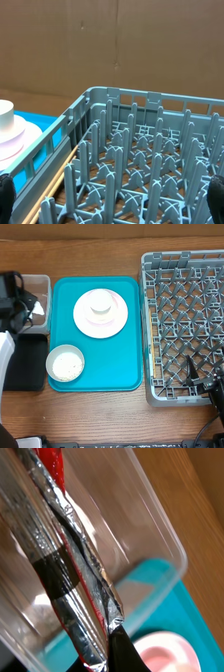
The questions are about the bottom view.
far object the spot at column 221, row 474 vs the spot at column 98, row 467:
The spot at column 221, row 474.
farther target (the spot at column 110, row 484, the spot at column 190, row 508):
The spot at column 190, row 508.
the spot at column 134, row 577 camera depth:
26.9 cm.
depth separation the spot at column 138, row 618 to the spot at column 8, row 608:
3.2 cm.
